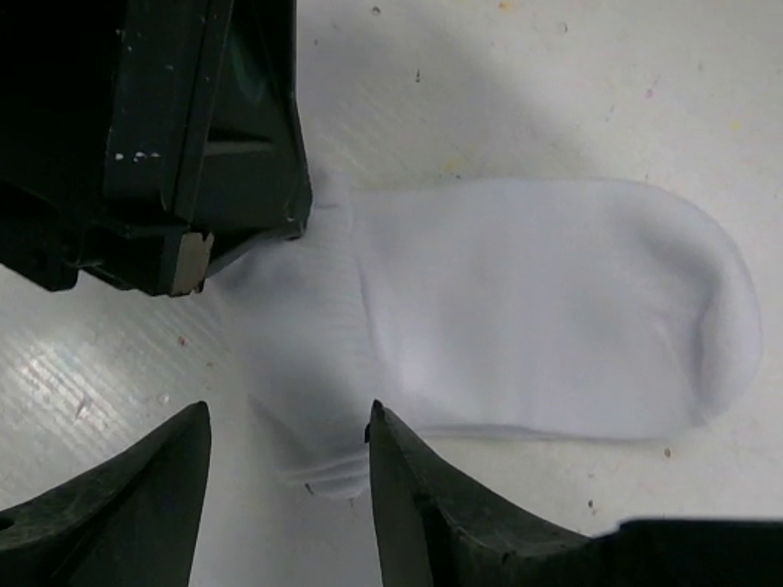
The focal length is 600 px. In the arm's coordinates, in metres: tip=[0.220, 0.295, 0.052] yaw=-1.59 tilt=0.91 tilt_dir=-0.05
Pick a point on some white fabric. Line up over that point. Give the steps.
White fabric: pixel (504, 306)
Where the gripper would land: (288, 412)
Gap right in the image ~ 0.068 m
Gap up in the image ~ 0.032 m
Image right, in the arm's axes = (cos(yaw), sin(yaw)) = (cos(-1.59), sin(-1.59)) = (-0.019, -1.000)
Image up, in the arm's axes = (-sin(yaw), cos(yaw)) = (1.000, -0.019)
Move = gap right * image right + gap up * image up = 0.068 * (-0.019, -1.000) + 0.032 * (1.000, -0.019) = (0.031, -0.069) m
New position = tip + move = (0.220, 0.295) + (0.031, -0.069) = (0.251, 0.226) m
Length of the move = sqrt(0.031**2 + (-0.069)**2) = 0.076 m
Lined up before moving (within 0.02 m)? 0.076 >= 0.02, so no
